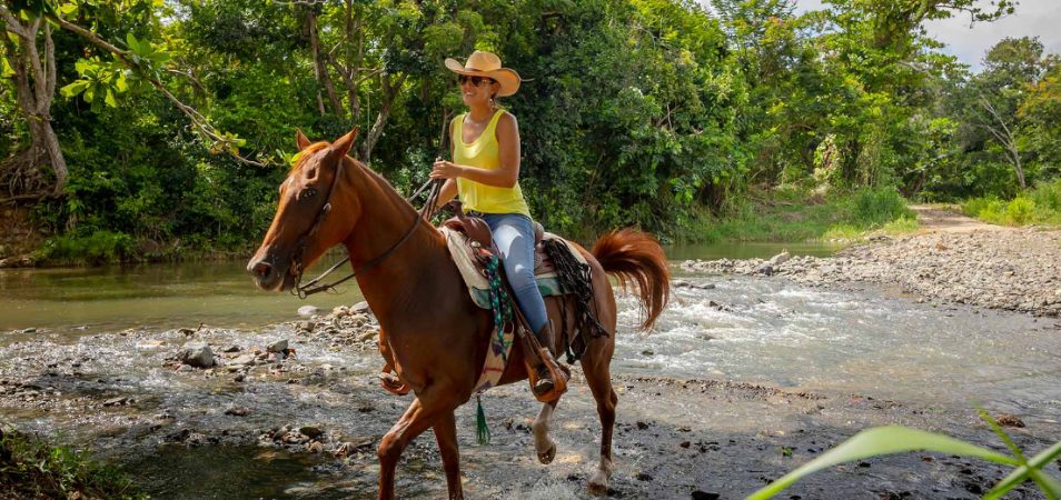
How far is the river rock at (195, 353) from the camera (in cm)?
793.0
